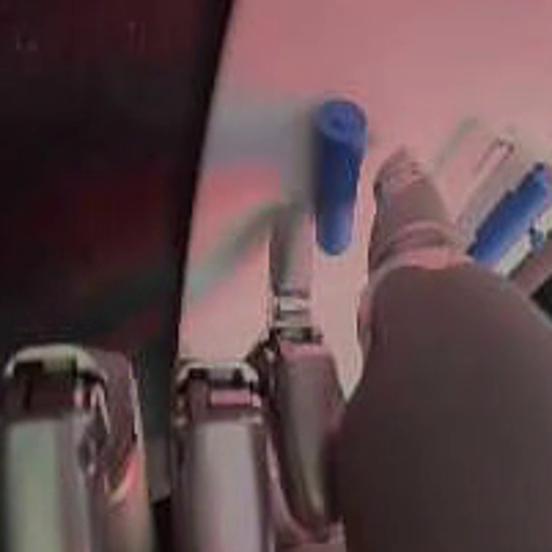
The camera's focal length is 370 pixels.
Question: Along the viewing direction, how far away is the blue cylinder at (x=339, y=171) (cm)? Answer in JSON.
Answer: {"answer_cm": 10.7}

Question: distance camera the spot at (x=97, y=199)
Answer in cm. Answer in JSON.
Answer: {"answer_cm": 10.1}

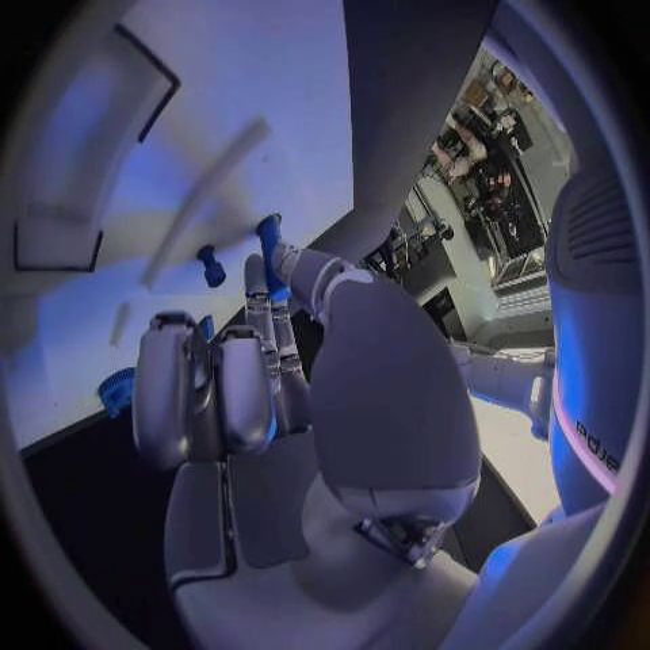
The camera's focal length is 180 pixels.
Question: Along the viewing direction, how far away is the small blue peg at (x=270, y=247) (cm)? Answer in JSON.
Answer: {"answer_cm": 12.0}

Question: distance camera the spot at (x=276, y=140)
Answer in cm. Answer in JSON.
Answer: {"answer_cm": 7.6}

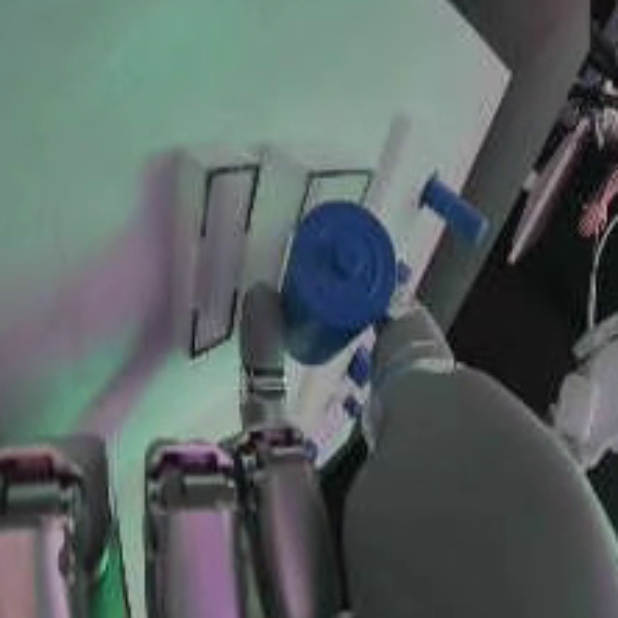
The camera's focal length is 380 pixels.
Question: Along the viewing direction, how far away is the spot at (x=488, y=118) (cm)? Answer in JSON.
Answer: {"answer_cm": 26.5}

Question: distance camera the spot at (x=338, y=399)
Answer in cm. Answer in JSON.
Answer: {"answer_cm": 32.0}

